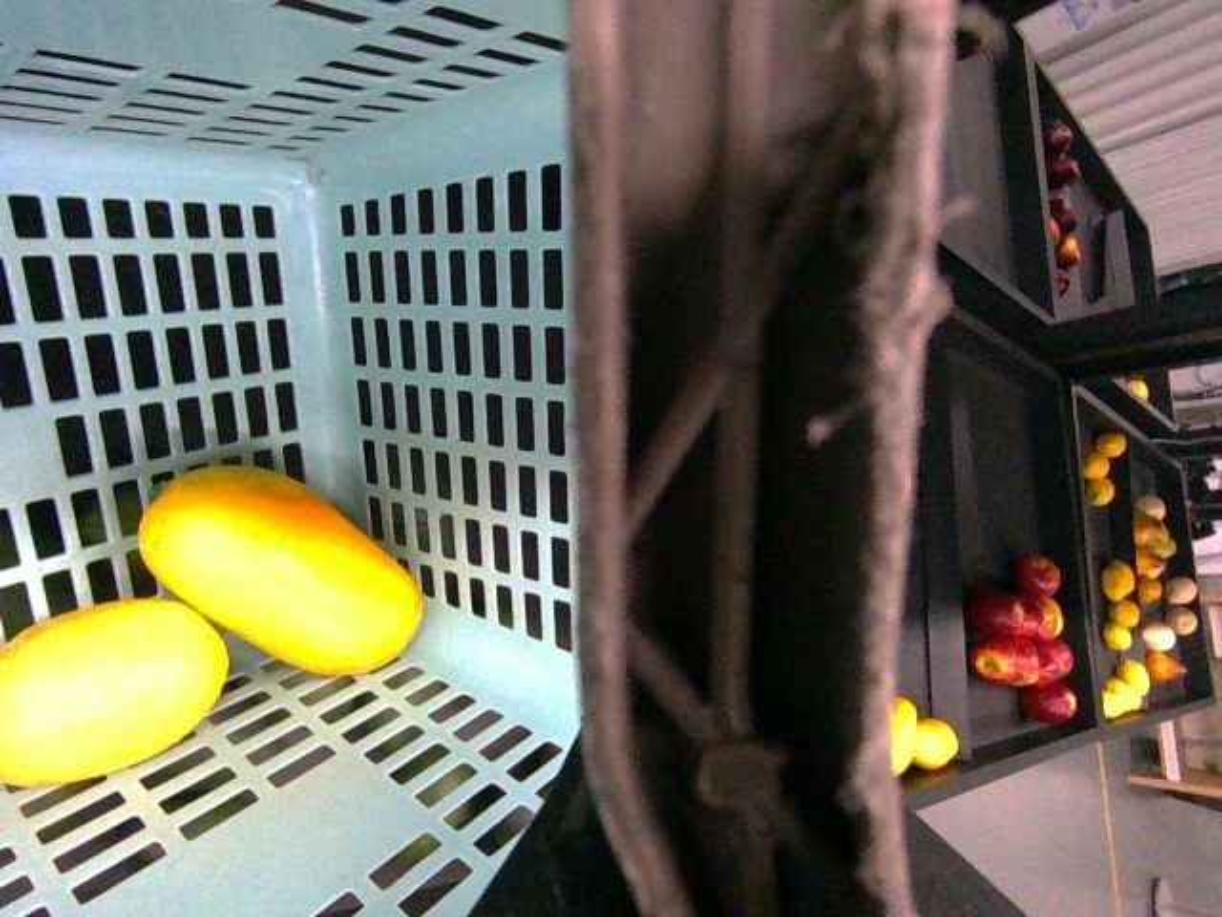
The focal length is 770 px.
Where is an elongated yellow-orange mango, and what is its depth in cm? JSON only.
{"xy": [279, 566], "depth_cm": 27.6}
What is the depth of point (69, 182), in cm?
25.3
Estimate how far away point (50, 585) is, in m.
0.27
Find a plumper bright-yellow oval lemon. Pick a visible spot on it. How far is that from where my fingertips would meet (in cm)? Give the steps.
Where the fingertips would meet: pixel (677, 629), depth ≈ 10.2 cm
Plumper bright-yellow oval lemon: pixel (102, 690), depth ≈ 24.4 cm
Ahead = object depth - fingertip depth = 24.4 - 10.2 = 14.2 cm
Right of the fingertips ≈ -17.3 cm
Down from the fingertips ≈ 5.0 cm
Distance = √(ahead² + right² + down²) = √(14.2² + (-17.3)² + 5.0²) = 22.9 cm
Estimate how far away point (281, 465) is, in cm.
32.4
